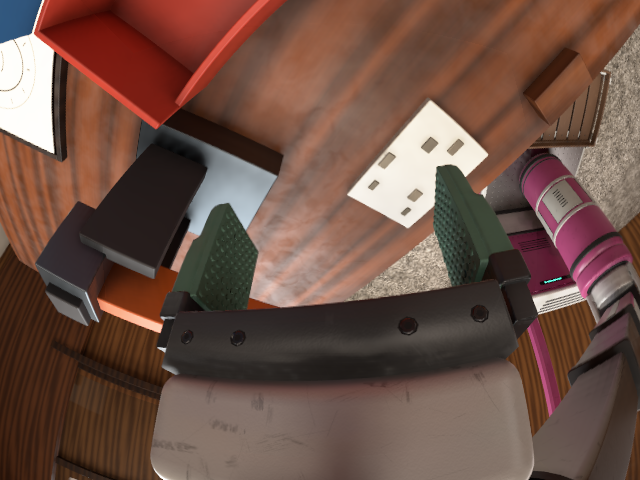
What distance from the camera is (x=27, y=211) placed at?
0.42 metres

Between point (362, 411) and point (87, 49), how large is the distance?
31.3 cm

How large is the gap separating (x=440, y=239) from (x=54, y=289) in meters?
0.29

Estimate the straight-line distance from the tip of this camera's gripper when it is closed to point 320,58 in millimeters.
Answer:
219

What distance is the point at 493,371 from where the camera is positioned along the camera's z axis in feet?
0.15

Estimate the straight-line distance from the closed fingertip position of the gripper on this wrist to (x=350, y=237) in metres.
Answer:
0.33

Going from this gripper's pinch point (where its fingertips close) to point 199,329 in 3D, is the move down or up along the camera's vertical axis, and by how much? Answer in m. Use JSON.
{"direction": "down", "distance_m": 0.039}

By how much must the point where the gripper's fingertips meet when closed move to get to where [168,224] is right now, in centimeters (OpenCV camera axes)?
(-14.8, -0.2, 9.9)

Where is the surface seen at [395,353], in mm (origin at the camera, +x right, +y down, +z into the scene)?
(17, 25, 56)

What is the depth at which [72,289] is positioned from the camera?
0.16 metres

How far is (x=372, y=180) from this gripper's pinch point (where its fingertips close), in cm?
24.4

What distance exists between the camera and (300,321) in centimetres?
6.7

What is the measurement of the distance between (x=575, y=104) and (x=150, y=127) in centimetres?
124.0

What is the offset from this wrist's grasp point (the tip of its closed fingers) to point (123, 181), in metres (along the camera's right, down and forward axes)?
(-0.204, -0.046, 0.093)

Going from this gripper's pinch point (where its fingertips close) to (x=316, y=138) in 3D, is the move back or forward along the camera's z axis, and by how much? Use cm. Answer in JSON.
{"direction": "forward", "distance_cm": 19.6}

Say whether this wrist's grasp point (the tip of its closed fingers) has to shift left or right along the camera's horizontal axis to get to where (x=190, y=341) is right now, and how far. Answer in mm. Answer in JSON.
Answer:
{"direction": "left", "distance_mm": 45}

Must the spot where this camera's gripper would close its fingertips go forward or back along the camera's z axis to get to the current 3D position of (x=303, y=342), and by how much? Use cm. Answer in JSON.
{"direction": "back", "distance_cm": 6.7}

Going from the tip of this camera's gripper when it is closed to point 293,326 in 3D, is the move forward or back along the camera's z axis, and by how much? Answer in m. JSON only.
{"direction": "back", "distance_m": 0.064}

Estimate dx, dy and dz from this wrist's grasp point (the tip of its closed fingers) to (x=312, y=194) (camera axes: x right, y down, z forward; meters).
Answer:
(-0.018, -0.053, 0.262)

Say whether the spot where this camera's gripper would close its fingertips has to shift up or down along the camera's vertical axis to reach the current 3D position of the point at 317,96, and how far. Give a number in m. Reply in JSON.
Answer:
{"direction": "up", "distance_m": 0.151}
